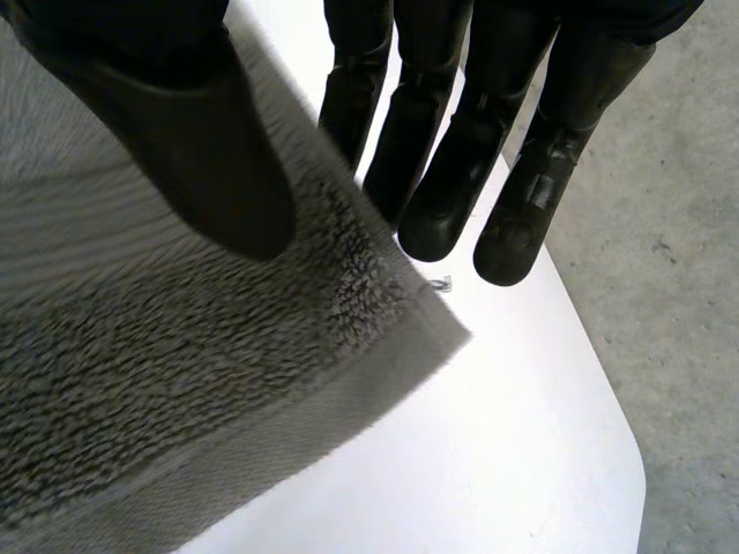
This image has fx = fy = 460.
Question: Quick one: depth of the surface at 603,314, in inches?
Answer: 20.3

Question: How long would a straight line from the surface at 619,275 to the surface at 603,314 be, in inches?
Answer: 1.9

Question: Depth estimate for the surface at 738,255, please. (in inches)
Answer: 17.0

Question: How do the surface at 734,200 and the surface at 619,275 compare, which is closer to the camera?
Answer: surface at 734,200

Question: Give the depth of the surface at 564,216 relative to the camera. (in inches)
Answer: 20.3

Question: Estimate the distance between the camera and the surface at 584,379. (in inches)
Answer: 19.2

